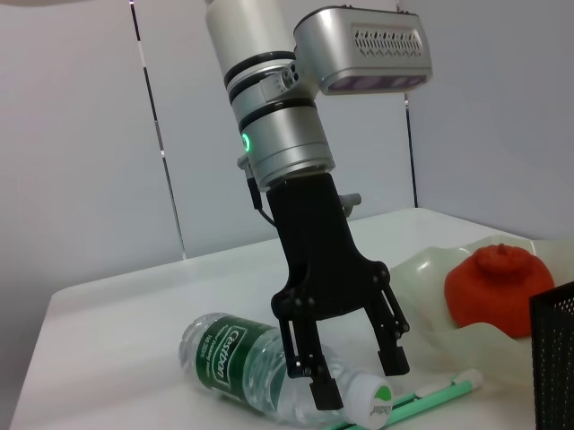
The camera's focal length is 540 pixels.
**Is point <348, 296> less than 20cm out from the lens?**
no

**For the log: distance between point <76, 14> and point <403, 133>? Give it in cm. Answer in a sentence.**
The distance separating point <76, 14> and point <403, 133> is roughly 52.4cm.

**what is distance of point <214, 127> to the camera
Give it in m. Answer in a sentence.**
The estimated depth of point <214, 127> from the camera is 0.832m.

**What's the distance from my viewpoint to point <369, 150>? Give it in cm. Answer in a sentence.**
From the viewpoint of this photo, point <369, 150> is 90.1cm away.

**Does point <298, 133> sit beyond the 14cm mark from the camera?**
yes

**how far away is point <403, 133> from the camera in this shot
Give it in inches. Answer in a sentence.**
The distance between the lens and point <403, 133> is 35.8in.

